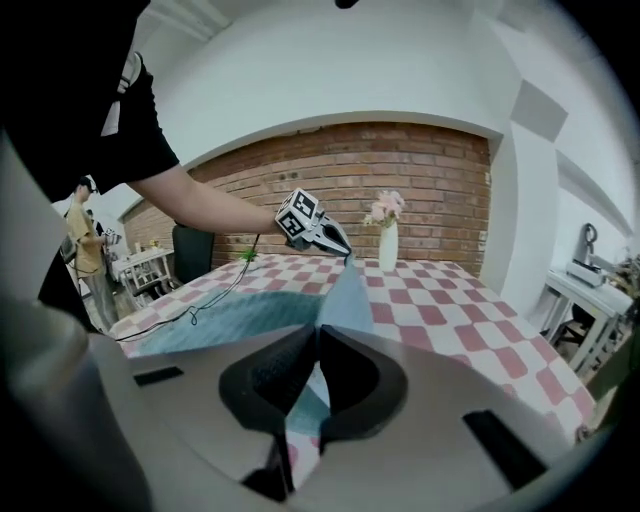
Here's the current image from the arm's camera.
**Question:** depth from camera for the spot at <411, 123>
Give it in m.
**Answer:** 0.536 m

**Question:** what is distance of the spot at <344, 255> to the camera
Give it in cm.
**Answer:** 37.5 cm

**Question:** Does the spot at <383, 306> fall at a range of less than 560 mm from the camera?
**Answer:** yes

